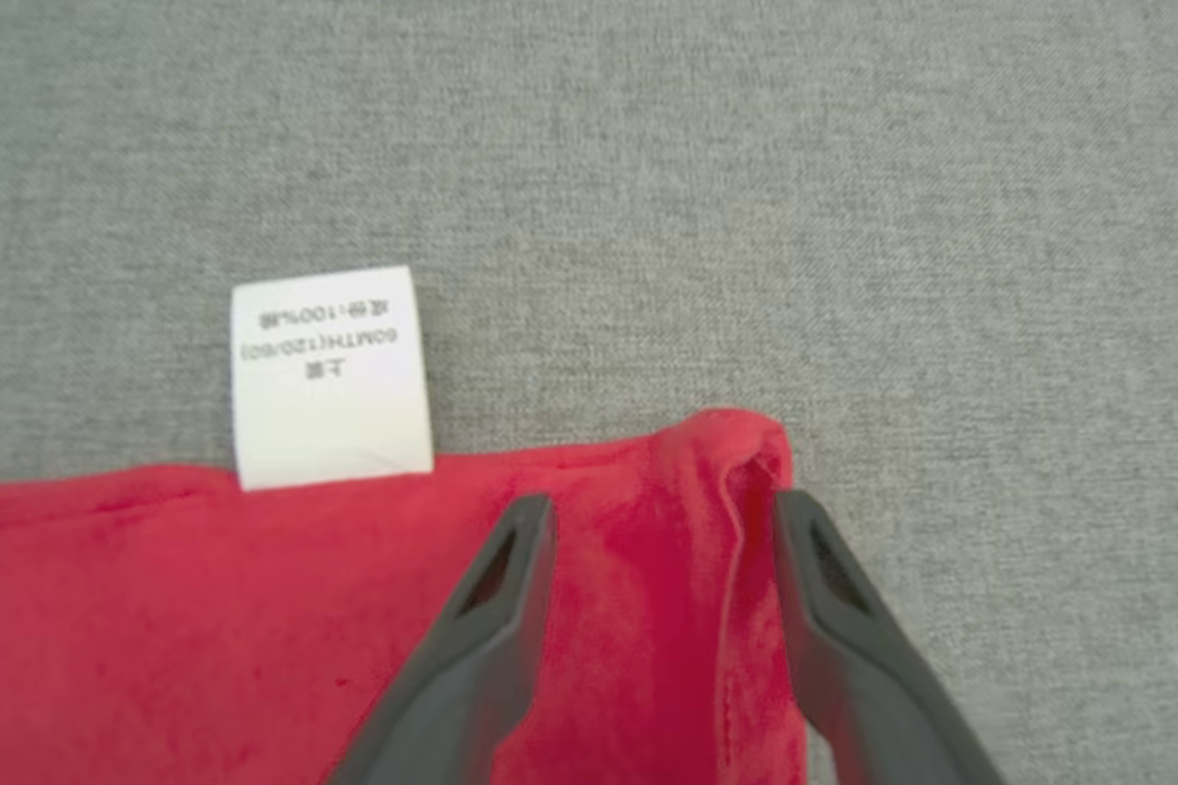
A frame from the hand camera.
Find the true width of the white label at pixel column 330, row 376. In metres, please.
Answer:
0.03 metres
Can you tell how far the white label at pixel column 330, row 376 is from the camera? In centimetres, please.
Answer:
11 centimetres
